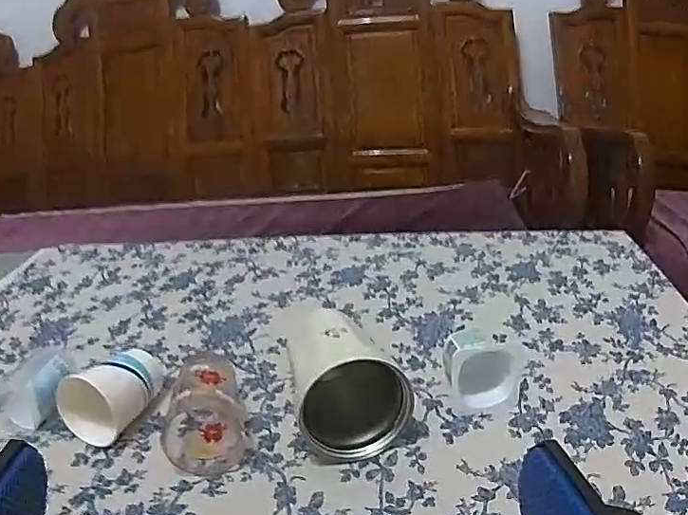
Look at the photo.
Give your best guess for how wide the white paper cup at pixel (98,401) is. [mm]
62
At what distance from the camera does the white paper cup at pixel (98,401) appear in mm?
473
